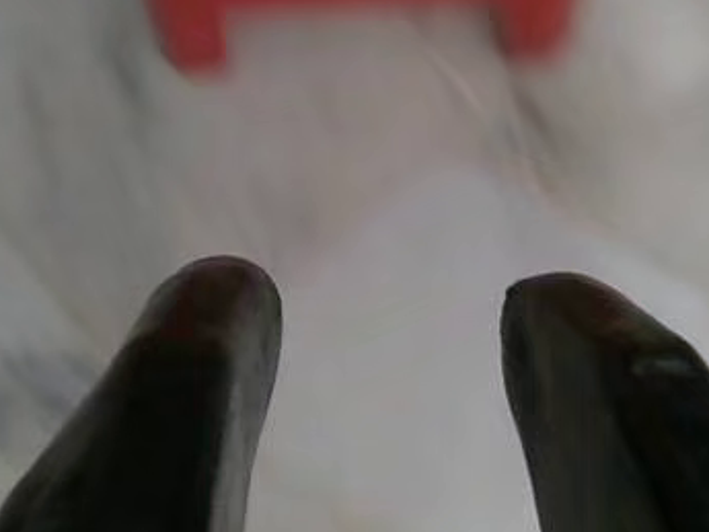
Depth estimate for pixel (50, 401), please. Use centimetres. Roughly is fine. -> around 66 centimeters
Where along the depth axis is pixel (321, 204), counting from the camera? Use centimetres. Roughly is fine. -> around 67 centimeters
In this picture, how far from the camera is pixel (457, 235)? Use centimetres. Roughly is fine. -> around 67 centimeters
